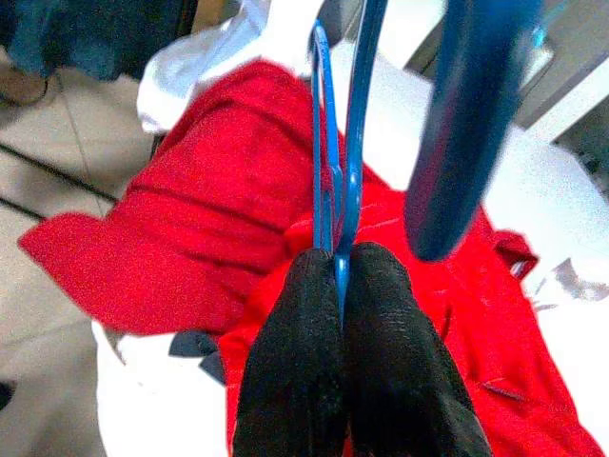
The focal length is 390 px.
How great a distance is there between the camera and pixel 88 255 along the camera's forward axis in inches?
8.69

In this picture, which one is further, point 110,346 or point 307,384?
point 110,346

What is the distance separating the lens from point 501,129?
0.065 metres

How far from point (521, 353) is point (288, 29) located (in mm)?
261

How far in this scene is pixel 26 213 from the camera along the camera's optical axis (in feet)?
3.132

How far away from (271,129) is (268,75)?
3.9 centimetres

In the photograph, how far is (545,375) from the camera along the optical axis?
0.223 m

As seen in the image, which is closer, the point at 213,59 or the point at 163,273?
the point at 163,273

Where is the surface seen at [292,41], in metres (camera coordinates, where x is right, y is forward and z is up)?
(-0.008, 0.275, 0.133)

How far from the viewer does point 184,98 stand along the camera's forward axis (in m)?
0.344

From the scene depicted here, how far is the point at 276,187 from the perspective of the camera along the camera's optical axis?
9.76 inches

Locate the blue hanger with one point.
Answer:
(333,146)

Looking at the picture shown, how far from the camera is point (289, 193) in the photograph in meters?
0.250

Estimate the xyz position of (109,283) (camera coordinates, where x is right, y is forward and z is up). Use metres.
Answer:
(-0.109, 0.216, -0.032)

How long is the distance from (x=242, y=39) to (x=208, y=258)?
17.0 centimetres

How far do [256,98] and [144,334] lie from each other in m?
0.163

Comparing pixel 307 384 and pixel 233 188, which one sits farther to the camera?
pixel 233 188

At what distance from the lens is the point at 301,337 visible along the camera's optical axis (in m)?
0.063
